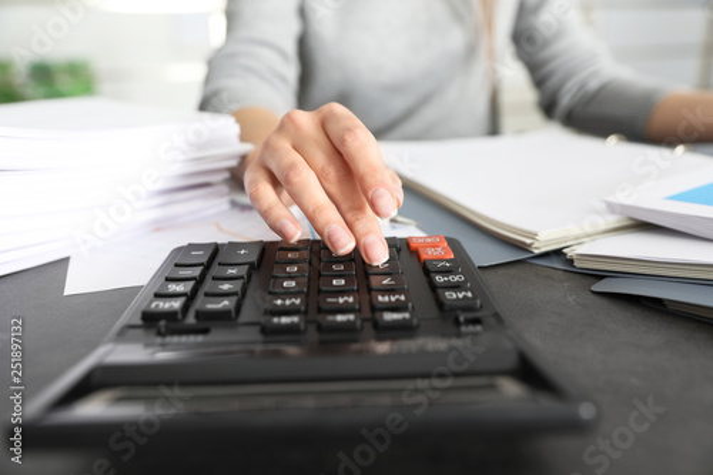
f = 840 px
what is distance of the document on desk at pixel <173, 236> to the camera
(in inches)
17.5 inches
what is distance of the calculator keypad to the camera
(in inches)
13.3 inches
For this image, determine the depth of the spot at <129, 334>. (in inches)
12.1 inches
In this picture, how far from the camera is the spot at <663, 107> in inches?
26.1 inches
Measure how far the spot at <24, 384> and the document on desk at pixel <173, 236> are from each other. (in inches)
6.0 inches
